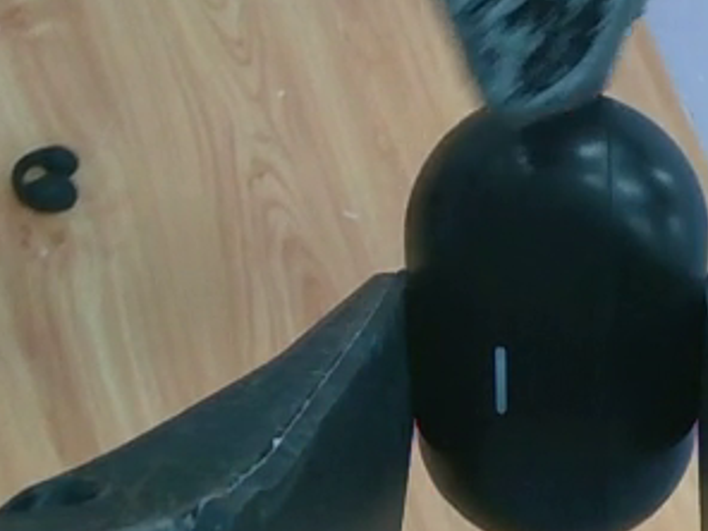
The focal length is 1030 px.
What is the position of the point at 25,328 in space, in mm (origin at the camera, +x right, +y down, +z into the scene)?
(-110, 21, 391)

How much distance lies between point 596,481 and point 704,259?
3.2 cm

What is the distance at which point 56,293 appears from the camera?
402 millimetres

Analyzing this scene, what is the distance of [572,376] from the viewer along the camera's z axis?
0.127m

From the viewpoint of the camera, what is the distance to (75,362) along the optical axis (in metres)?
0.396

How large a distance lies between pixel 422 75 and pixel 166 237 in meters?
0.178

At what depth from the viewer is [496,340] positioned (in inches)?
4.99

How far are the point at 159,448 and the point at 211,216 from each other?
0.356 m

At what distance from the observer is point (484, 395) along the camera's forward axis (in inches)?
5.13

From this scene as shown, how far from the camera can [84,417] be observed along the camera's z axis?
0.391m

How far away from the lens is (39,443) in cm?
37.9

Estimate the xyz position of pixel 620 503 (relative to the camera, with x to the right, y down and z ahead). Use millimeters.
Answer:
(35, 31, 133)

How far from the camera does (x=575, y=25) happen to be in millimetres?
93

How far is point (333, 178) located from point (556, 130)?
36.8 centimetres

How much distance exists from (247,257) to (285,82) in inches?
3.69

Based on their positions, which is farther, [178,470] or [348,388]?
[348,388]

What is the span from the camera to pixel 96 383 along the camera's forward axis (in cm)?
39.7

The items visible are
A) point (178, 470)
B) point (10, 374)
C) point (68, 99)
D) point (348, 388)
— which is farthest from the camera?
point (68, 99)

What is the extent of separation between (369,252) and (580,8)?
15.38 inches

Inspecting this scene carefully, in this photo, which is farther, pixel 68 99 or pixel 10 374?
pixel 68 99

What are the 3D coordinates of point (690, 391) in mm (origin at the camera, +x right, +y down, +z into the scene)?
(44, 17, 130)

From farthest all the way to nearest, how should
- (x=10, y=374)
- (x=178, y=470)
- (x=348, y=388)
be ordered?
(x=10, y=374) > (x=348, y=388) > (x=178, y=470)

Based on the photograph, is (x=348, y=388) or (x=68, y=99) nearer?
(x=348, y=388)
